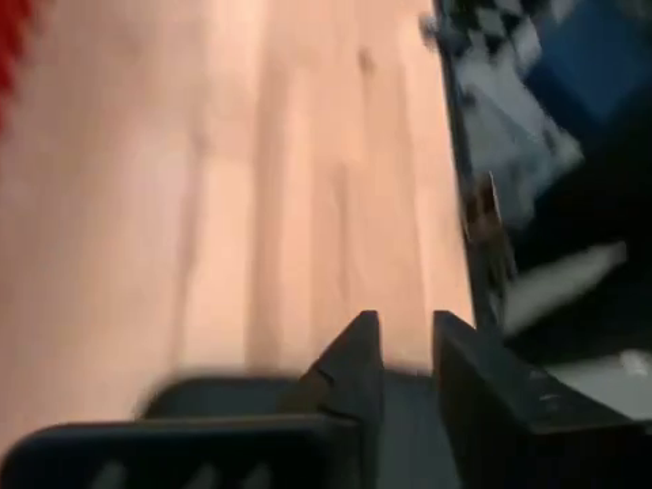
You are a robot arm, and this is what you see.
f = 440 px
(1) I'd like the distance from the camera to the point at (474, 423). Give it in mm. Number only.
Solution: 73
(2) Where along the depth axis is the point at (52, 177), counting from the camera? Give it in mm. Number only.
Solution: 317
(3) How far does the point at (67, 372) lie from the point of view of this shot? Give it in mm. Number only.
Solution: 279
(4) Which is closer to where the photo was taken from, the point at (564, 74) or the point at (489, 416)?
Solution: point at (489, 416)
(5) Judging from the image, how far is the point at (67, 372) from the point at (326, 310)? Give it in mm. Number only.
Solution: 169
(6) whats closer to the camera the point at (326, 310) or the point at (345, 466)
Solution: point at (345, 466)
